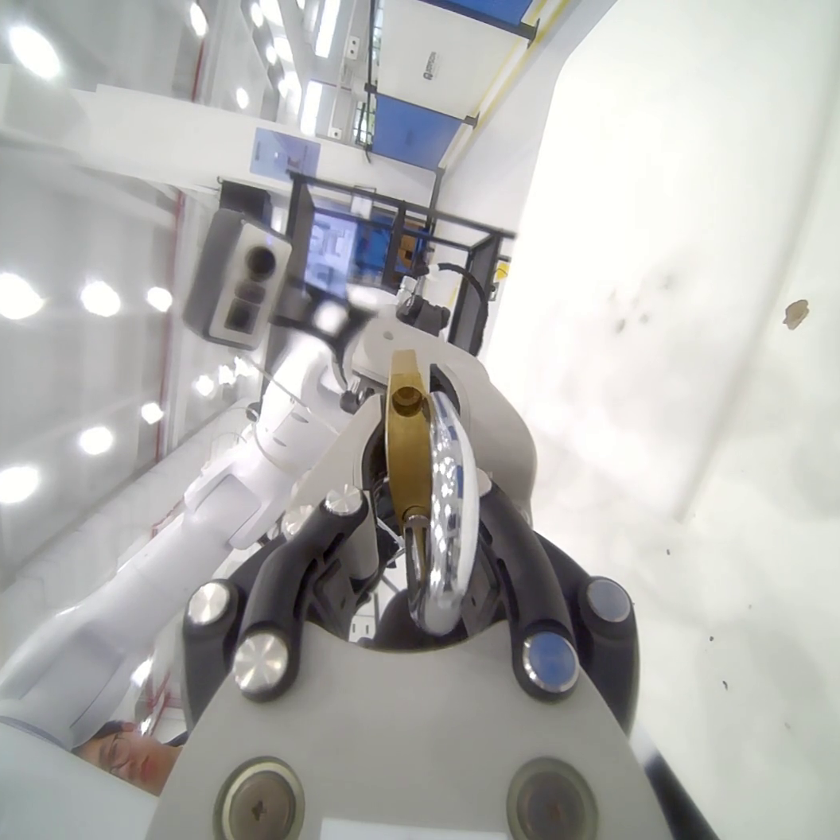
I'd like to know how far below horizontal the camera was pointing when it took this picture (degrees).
11°
